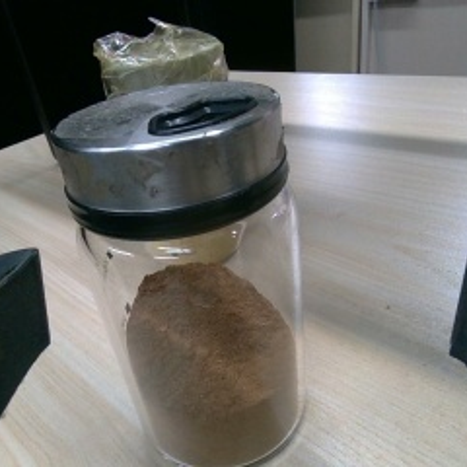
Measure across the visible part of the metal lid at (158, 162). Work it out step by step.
True size ~ 4.9 cm
Endpoints: (64, 180), (280, 140)
Size in the image = sqrt((280 - 64)**2 + (180 - 140)**2) = 220 px
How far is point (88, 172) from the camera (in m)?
0.087
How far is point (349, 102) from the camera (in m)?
0.440
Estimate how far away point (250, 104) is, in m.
0.092
